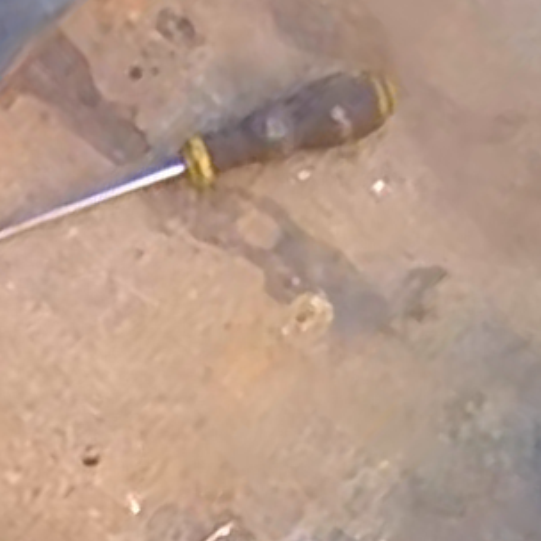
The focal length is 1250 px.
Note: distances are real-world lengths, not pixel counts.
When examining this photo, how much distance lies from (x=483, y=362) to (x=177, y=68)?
192 millimetres

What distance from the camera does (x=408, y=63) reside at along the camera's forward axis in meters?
0.580

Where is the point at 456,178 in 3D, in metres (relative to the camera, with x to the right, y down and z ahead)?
(0.083, -0.040, 0.558)

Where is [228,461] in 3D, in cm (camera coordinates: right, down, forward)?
(-1.7, 7.8, 50.5)

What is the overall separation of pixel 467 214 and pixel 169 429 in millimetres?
161

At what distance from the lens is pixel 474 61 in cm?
58.2

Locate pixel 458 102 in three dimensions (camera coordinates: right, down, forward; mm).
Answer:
(85, -76, 573)

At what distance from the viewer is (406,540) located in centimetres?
49.0

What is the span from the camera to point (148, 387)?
51.6cm

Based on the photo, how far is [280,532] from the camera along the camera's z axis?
492 mm

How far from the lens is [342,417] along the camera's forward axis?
50.9cm

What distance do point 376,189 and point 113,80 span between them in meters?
0.128

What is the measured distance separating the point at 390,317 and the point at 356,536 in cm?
9.5

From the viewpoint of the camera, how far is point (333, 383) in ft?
1.695

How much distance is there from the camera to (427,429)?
505 mm

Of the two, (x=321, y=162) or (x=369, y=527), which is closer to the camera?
(x=369, y=527)

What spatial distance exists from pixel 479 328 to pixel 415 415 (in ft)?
0.154

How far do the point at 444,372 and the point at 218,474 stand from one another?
0.337ft

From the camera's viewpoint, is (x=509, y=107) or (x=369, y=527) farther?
(x=509, y=107)

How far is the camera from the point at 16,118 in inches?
22.06
